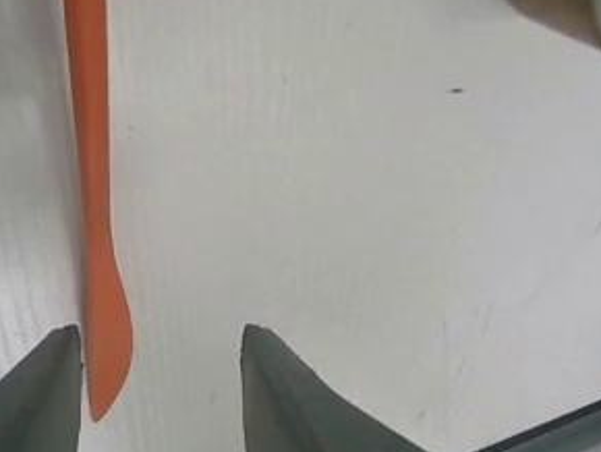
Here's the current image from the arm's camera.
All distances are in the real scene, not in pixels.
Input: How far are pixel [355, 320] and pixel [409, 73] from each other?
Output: 8.7 cm.
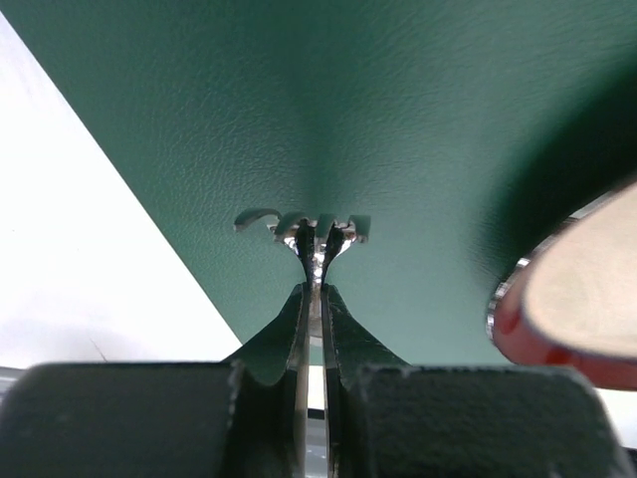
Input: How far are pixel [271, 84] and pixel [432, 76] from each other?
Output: 4.0 cm.
